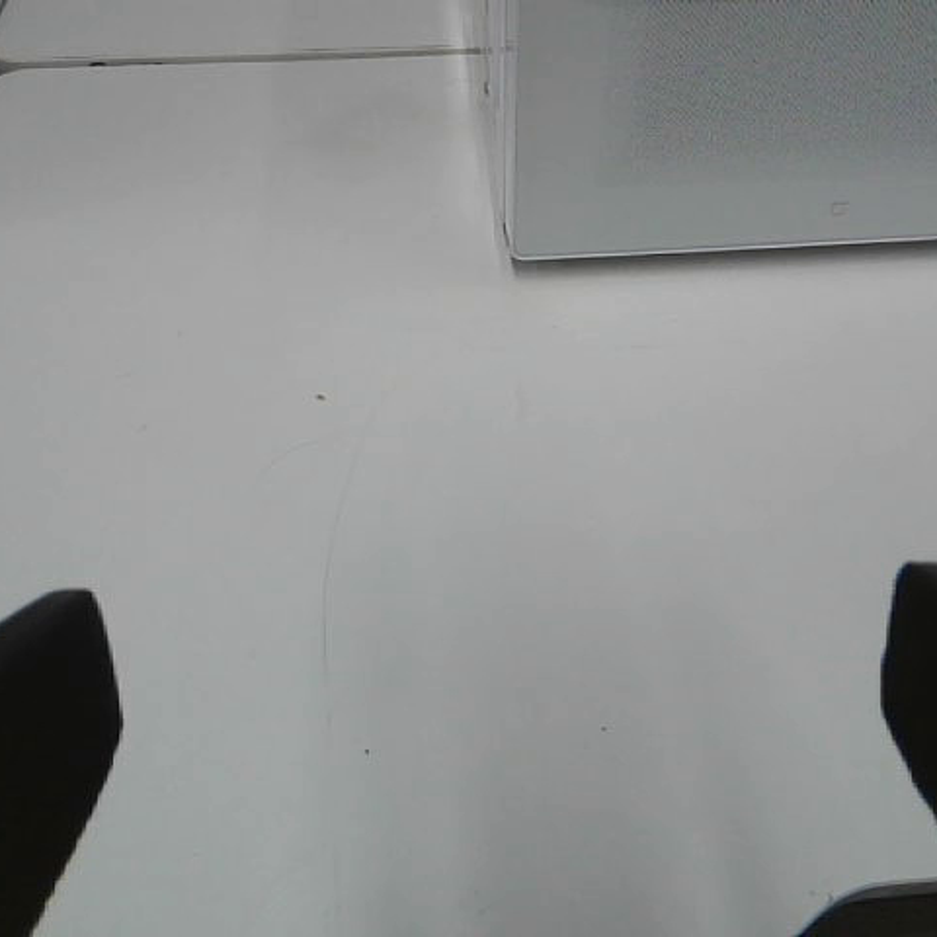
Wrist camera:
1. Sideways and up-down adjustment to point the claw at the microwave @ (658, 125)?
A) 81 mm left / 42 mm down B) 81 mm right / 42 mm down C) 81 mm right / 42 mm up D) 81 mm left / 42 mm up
C) 81 mm right / 42 mm up
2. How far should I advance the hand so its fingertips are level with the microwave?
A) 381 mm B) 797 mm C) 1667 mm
A) 381 mm
